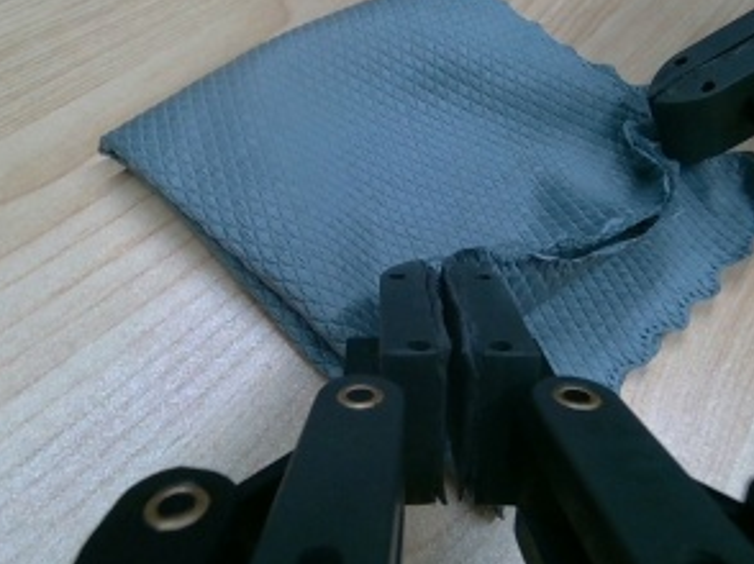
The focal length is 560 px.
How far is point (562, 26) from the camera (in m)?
0.190
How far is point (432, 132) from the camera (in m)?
0.140
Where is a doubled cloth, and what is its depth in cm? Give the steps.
Pixel: (411, 134)
Opposite edges: (304, 26), (641, 363)
Size in the image = sqrt((641 - 304)^2 + (363 - 26)^2) = 477 px
Physical size: about 11.5 cm
Distance from the camera = focal length * physical size / size in the image = 560 * 11.5 / 477 = 13.5 cm
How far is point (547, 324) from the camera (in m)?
0.112
